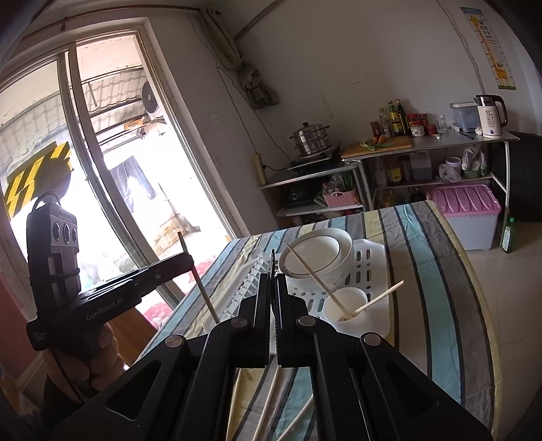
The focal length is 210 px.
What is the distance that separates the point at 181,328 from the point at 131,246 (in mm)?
712

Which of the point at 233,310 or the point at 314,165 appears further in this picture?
the point at 314,165

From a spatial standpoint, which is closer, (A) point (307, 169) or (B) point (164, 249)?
(A) point (307, 169)

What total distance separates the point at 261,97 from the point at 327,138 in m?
0.672

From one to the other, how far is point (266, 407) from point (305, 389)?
0.214ft

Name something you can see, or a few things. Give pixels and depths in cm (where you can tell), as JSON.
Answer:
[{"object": "fork", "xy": [272, 261]}, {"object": "white cup", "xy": [342, 301], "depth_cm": 28.9}]

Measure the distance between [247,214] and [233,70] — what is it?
1.211 metres

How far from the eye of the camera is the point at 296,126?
1.582 metres

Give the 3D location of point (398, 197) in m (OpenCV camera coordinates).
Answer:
(0.978, -0.231, 1.359)

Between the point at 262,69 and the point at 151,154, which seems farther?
the point at 151,154

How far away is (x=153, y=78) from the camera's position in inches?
39.33

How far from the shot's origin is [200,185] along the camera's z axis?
134.2 cm

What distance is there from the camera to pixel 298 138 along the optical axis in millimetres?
1335

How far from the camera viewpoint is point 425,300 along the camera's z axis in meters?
0.261

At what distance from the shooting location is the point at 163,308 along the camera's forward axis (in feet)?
3.631

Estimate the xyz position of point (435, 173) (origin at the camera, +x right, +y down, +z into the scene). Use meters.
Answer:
(1.166, -0.381, 1.088)

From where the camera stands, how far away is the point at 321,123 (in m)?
1.469

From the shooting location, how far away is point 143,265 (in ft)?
3.213
